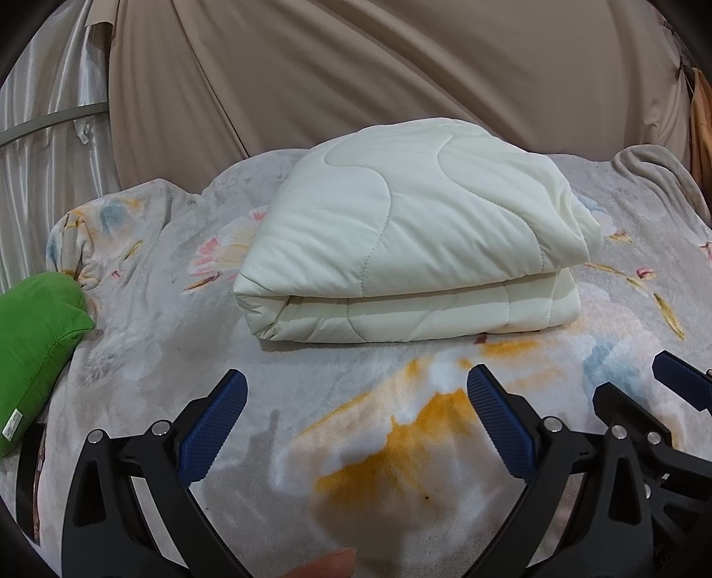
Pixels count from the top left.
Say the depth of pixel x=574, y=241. 118 millimetres
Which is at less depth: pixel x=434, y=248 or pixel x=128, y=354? pixel x=434, y=248
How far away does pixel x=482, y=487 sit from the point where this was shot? 93 millimetres
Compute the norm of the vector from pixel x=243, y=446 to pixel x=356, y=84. 550 millimetres
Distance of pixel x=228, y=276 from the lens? 294 millimetres
